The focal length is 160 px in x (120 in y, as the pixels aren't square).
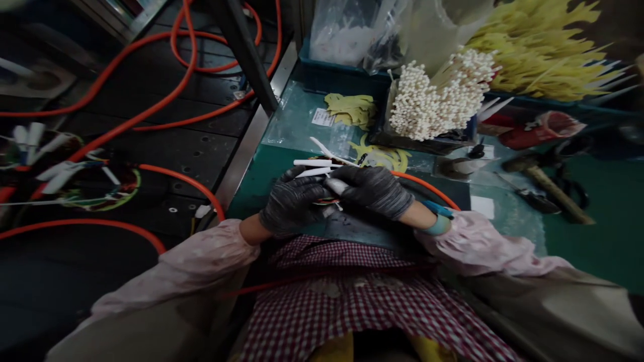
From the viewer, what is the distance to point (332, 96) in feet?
1.295

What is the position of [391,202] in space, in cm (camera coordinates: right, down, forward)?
(9.1, 3.6, 20.2)

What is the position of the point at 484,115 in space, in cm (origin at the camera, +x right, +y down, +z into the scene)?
(37.5, -20.0, 36.0)

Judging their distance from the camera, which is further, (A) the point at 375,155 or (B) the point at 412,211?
(A) the point at 375,155

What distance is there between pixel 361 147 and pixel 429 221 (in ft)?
0.811

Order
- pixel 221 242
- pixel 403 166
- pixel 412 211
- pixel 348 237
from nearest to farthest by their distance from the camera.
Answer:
pixel 412 211
pixel 221 242
pixel 348 237
pixel 403 166

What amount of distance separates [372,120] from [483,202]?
0.356 meters

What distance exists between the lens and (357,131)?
1.260 feet

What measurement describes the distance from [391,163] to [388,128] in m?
0.105

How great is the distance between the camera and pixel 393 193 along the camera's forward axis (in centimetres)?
20.2

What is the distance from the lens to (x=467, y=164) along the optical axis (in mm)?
329

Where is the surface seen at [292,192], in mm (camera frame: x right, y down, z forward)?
(-41, 20, 237)

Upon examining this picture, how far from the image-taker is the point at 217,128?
37.4cm

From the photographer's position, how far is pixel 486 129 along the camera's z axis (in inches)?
14.86

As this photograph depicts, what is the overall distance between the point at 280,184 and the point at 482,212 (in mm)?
445

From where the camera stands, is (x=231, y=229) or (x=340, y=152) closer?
(x=231, y=229)

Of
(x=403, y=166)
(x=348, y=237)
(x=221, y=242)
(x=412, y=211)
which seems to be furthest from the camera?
(x=403, y=166)

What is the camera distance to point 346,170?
0.717 ft

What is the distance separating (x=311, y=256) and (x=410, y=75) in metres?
0.501

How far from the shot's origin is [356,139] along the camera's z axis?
0.376 meters

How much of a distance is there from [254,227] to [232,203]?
116 millimetres

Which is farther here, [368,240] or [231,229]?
[368,240]

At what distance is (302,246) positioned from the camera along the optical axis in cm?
41.4
